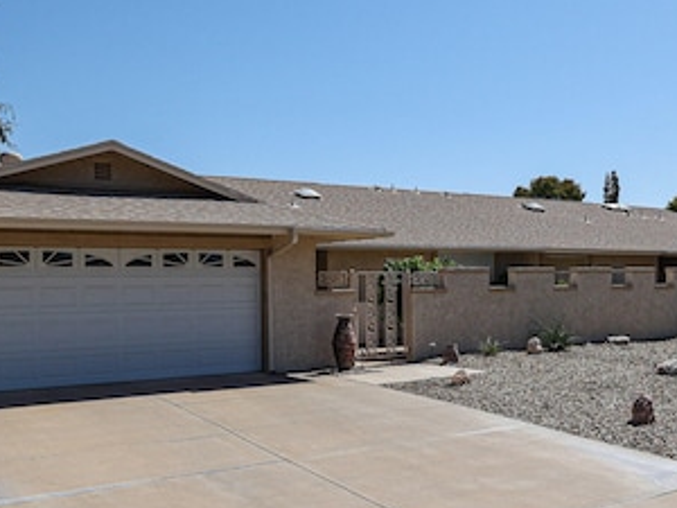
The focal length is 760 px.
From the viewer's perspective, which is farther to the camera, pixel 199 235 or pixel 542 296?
pixel 542 296

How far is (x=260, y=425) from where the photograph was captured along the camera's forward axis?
9804 millimetres

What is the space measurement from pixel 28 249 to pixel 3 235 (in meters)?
0.43

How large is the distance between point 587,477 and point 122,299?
29.1 ft

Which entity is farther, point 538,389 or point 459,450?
point 538,389

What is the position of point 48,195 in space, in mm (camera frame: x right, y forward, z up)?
(-4971, 13476, 984)

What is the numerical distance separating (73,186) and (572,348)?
11.7 meters

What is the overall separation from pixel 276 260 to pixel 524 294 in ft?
22.2

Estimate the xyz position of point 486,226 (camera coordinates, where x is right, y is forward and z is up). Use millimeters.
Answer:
(4862, 24593, 855)

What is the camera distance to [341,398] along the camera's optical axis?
462 inches

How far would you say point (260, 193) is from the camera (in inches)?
911

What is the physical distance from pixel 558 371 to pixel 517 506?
8.46 m

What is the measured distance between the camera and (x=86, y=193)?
14192mm

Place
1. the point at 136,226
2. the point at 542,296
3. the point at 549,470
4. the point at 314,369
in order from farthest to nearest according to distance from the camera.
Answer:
1. the point at 542,296
2. the point at 314,369
3. the point at 136,226
4. the point at 549,470

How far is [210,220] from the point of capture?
1294 cm

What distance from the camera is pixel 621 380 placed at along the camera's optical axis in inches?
519

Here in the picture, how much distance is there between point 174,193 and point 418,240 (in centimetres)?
892

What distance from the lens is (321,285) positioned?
50.5ft

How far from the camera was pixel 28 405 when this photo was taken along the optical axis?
37.0 feet

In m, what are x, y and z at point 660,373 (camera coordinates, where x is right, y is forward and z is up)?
(6.07, 13.85, -2.26)

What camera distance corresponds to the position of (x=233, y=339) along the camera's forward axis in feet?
47.4

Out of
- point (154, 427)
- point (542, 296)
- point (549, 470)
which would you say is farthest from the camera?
point (542, 296)
